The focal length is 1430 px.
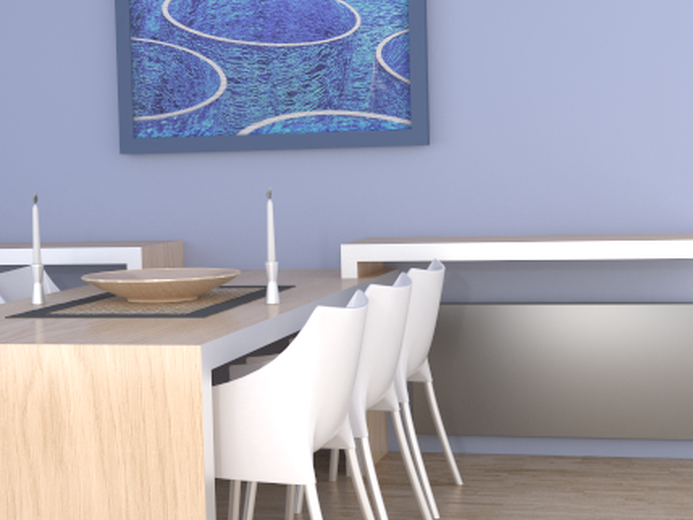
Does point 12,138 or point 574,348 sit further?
point 12,138

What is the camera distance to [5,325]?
3.84m

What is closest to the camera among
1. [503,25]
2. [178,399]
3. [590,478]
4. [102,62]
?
[178,399]

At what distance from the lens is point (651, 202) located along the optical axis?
5.33 metres

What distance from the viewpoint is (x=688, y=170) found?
17.4 feet

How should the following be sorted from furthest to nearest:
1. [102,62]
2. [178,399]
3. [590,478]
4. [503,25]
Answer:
[102,62] → [503,25] → [590,478] → [178,399]

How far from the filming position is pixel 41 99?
5.87 m

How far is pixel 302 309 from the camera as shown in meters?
4.18

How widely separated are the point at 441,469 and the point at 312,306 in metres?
1.26

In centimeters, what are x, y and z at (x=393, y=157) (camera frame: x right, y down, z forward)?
(18, -40, 555)

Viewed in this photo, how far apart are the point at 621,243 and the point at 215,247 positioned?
66.1 inches

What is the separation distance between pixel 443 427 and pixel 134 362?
189 cm

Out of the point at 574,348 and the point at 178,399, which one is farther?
the point at 574,348

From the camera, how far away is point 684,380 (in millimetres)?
5273

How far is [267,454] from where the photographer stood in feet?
11.3

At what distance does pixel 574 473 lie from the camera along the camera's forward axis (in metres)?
5.15

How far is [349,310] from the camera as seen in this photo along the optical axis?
3.50m

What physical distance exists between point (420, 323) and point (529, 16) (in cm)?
142

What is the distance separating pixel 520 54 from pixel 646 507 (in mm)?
1780

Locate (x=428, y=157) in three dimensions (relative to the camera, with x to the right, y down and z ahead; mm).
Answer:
(317, -395, 5516)

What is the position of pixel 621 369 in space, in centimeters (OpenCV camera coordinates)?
(101, 40, 532)

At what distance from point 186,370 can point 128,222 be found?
2.59 m

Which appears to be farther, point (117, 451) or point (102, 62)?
point (102, 62)
